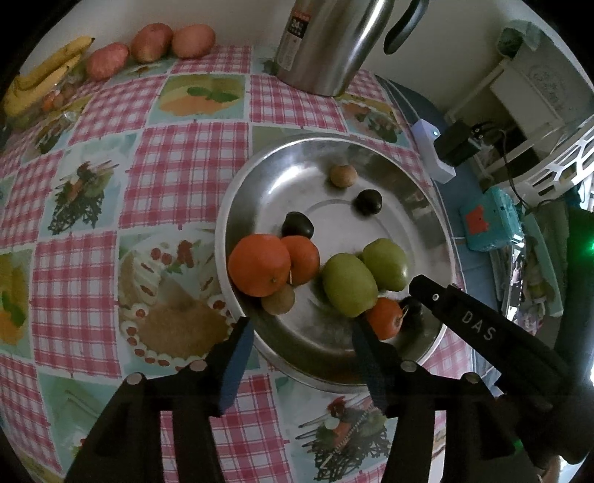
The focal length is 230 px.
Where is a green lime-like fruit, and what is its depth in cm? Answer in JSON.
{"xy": [349, 284], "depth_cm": 16.0}
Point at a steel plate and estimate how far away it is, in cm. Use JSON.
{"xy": [306, 343], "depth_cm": 16.9}
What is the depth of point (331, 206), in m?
0.213
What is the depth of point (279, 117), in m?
0.225
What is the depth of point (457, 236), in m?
0.273
